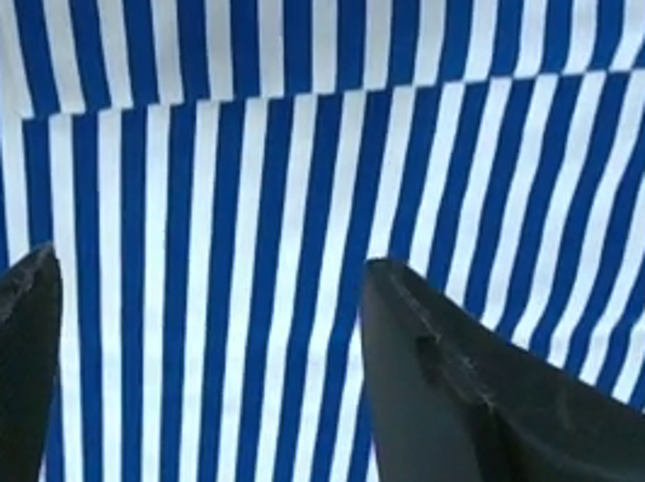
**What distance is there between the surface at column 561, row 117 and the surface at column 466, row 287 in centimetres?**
4 cm

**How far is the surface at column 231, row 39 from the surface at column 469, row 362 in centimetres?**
9 cm

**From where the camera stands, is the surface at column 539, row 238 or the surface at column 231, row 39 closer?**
The surface at column 231, row 39

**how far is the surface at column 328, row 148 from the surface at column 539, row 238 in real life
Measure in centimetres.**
5 cm

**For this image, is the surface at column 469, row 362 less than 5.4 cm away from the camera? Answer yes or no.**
No

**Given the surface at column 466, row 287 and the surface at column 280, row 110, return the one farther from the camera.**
The surface at column 466, row 287

